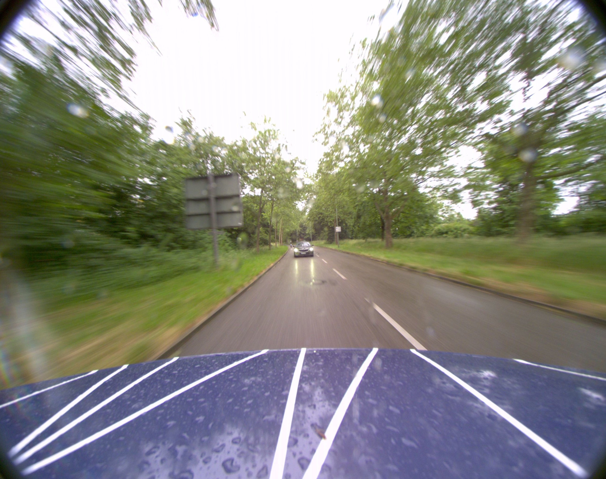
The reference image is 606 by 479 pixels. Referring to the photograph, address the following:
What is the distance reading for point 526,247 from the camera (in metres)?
9.26

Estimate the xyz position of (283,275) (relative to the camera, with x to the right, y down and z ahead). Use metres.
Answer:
(-0.98, 1.64, 10.34)

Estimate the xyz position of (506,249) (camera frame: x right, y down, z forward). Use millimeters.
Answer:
(9417, 352, 9915)

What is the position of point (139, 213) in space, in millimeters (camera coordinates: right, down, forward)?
(-9157, -1573, 11845)

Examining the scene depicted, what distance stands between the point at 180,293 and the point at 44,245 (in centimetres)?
402

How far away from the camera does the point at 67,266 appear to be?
6.54m

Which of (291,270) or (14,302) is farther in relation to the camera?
(291,270)

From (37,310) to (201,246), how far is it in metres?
10.2

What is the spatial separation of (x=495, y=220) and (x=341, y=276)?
82.5 ft

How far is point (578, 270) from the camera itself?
6.41 m

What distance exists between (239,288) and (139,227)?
8.32 m

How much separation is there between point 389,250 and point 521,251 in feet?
37.9

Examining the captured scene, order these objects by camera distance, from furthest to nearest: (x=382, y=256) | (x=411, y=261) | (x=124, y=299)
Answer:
(x=382, y=256) → (x=411, y=261) → (x=124, y=299)

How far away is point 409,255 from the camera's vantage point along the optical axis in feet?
48.9

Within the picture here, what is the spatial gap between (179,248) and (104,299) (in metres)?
6.57

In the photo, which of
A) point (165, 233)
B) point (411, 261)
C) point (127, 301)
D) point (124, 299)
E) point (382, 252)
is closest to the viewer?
point (127, 301)

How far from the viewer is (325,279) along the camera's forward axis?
355 inches

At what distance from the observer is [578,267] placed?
643cm

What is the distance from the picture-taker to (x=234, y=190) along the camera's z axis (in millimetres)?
9839

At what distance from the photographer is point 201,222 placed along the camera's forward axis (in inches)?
394

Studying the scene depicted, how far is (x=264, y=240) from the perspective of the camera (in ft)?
122

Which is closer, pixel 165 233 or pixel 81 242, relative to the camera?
pixel 81 242

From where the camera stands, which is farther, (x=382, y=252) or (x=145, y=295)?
(x=382, y=252)
